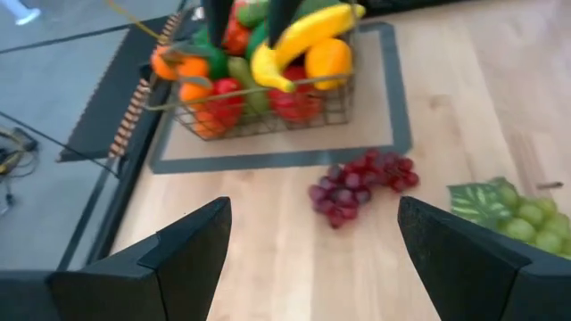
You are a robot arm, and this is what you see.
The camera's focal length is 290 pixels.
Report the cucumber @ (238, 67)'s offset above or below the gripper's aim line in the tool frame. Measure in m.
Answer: Up by 0.044m
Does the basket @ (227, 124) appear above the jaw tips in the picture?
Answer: Yes
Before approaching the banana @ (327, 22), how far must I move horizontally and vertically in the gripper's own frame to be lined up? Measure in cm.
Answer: Right by 3.9cm and up by 9.8cm
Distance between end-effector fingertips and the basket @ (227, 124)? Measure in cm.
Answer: ~34.0cm
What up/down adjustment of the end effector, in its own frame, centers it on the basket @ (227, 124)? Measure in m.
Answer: Down by 0.036m
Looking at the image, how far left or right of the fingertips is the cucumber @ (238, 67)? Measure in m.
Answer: Left by 0.082m
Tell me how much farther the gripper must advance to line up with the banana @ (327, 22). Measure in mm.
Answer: ~303mm
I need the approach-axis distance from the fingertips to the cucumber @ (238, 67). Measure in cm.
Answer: ~34.0cm
